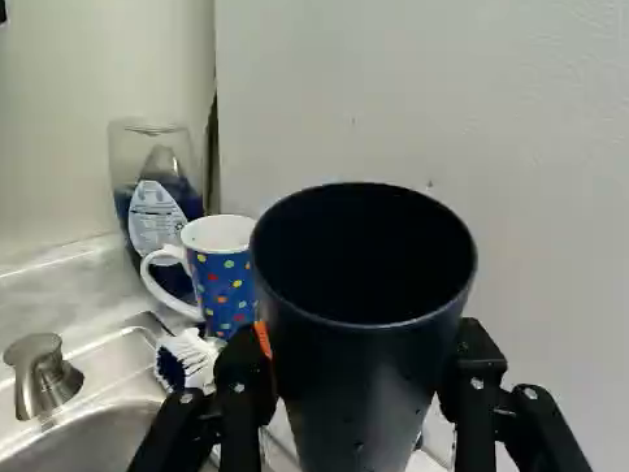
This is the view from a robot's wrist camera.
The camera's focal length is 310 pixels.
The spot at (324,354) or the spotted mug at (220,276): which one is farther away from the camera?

The spotted mug at (220,276).

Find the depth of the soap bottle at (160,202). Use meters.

Roughly 0.365 m.

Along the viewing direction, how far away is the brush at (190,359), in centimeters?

Roughly 31.9 cm.

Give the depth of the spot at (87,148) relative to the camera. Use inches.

Roughly 14.7 in.

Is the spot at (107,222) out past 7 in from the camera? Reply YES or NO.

YES.

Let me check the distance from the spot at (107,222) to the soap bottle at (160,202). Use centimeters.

Roughly 10.4 cm.

